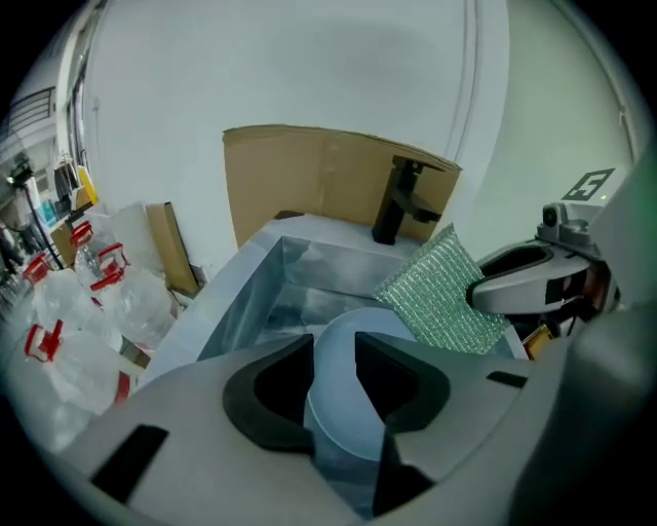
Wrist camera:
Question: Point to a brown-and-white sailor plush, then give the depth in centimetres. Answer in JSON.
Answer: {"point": null, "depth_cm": null}

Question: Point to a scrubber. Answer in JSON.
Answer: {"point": [441, 298]}

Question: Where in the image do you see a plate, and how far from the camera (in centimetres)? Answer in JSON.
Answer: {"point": [344, 390], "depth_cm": 19.2}

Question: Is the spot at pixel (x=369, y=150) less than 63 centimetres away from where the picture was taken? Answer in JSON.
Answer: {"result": true}

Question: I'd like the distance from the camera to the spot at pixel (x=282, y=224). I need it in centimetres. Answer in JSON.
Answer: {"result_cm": 31.1}

